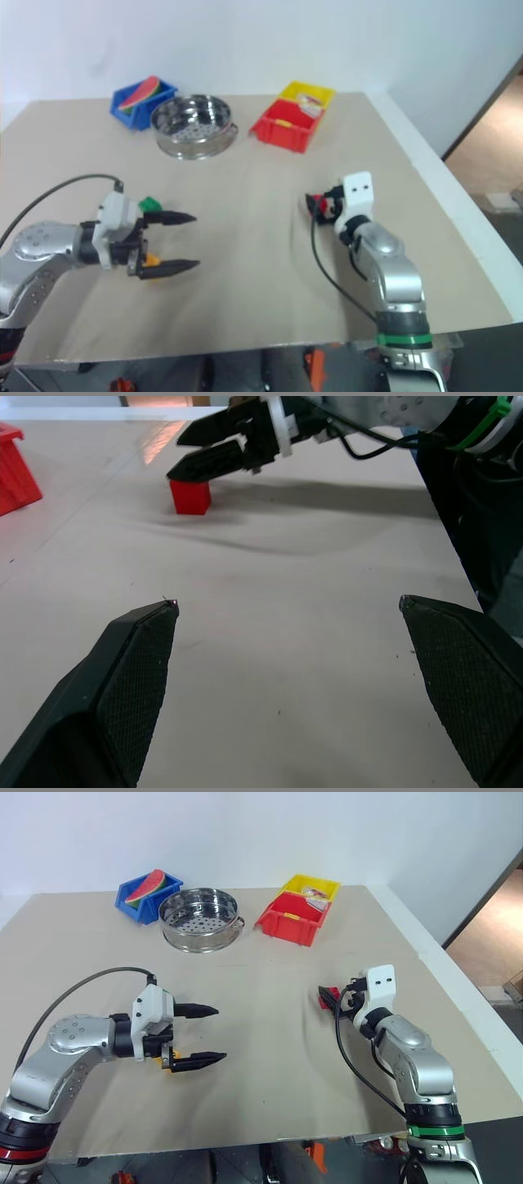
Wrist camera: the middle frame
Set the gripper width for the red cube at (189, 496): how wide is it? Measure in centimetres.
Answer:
3.7 centimeters.
